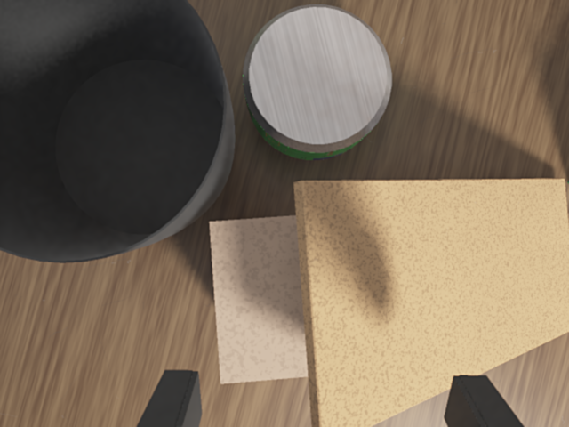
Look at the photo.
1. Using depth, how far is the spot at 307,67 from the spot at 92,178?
0.15 metres
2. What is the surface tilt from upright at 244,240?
90°
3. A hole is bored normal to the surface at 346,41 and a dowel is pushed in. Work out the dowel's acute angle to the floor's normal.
0°
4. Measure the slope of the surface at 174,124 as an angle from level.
0°
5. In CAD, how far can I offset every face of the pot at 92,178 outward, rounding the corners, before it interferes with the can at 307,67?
0.01 metres
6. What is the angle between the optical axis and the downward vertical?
2°
